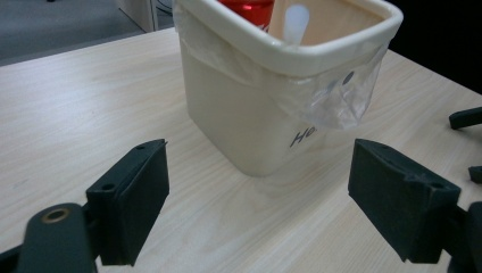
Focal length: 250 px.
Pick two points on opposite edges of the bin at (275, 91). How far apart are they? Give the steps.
Physical size ≈ 18.4 cm
Opposite edges: (185, 88), (372, 88)
Size in the image = 372 - 185 = 187 px
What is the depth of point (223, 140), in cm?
25.7
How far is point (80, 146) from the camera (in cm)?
25.6
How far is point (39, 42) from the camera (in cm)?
143.9
